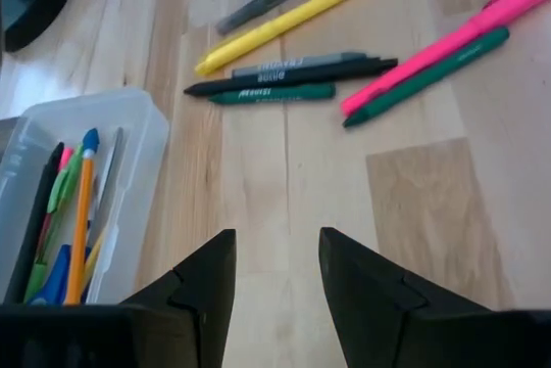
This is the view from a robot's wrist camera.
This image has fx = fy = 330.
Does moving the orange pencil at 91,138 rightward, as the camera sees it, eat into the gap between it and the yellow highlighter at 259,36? Yes
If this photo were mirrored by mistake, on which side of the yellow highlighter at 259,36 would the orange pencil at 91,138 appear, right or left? Right
